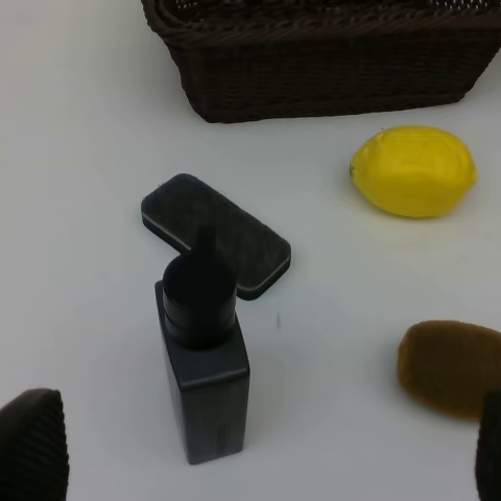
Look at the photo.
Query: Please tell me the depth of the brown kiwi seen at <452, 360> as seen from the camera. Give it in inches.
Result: Roughly 14.9 in from the viewpoint.
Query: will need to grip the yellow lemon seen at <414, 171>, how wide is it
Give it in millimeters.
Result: 89 mm wide.
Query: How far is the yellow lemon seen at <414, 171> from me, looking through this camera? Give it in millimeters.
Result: Maybe 445 mm.
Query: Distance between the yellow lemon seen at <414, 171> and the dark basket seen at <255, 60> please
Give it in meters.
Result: Somewhere around 0.147 m.
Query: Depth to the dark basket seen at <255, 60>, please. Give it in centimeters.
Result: Roughly 47.9 cm from the viewpoint.
